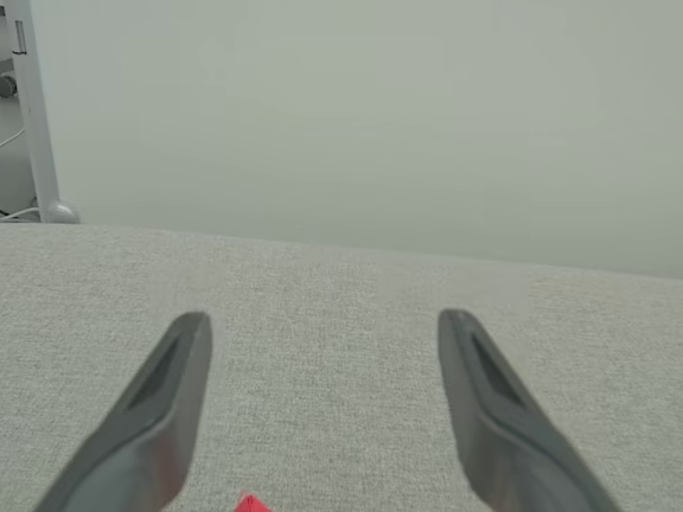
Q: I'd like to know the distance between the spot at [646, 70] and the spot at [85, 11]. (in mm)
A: 572 millimetres
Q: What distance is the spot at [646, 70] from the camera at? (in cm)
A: 60.7 centimetres
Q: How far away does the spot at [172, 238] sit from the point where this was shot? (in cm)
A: 44.9 centimetres
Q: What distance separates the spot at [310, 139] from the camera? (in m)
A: 0.652 metres
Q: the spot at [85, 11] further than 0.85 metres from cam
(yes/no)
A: No
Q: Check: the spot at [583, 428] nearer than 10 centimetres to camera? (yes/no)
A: No
